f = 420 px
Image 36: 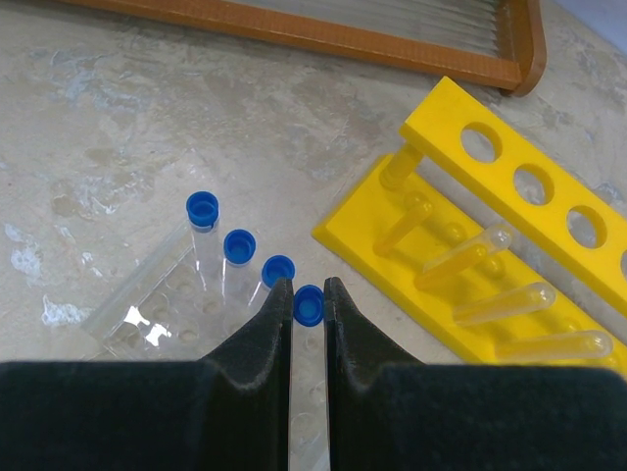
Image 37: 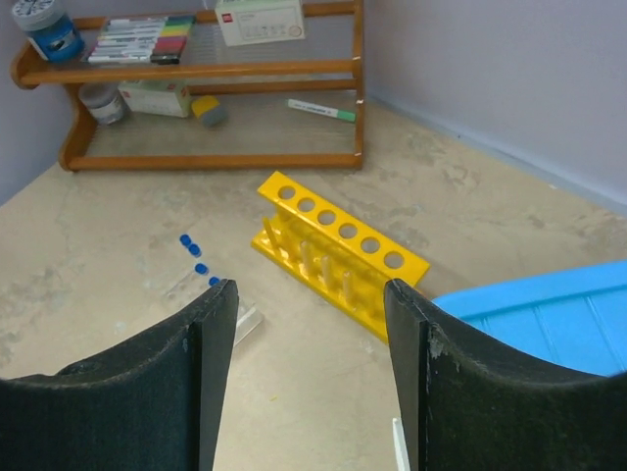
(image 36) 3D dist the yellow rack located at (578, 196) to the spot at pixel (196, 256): 203 millimetres
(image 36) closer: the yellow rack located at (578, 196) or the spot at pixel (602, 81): the yellow rack located at (578, 196)
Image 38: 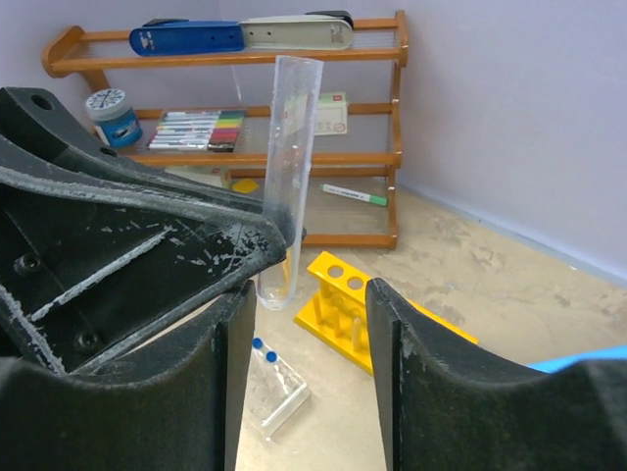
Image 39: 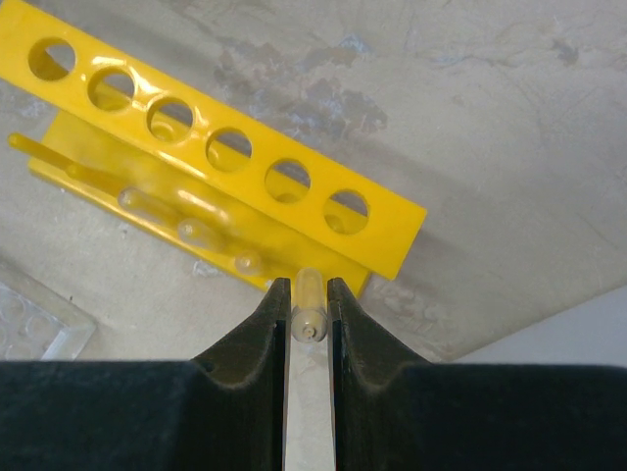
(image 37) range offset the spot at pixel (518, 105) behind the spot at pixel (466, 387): 506 millimetres
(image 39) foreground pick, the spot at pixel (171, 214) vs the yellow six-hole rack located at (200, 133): the yellow six-hole rack located at (200, 133)
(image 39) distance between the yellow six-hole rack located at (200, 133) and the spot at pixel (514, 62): 245 millimetres
